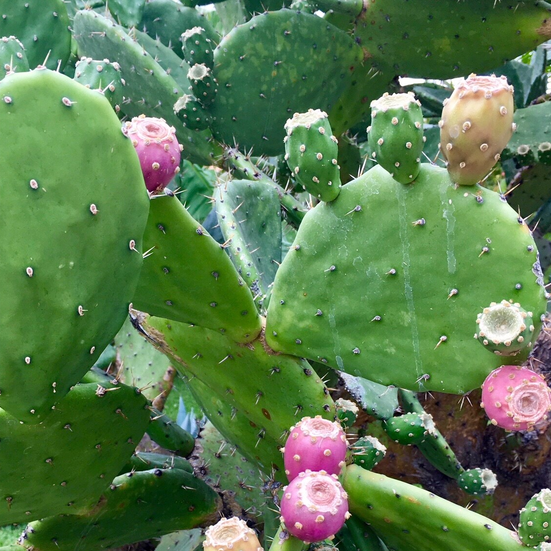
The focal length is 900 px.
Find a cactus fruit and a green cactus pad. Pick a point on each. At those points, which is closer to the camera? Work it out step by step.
Cactus fruit: pixel (476, 127), depth ≈ 63.3 cm
Green cactus pad: pixel (27, 235), depth ≈ 56.9 cm
Compare the depths: 56.9 < 63.3
Closer to the camera: green cactus pad
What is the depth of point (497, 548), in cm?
70.4
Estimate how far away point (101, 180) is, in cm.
58.4
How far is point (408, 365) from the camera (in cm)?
72.8
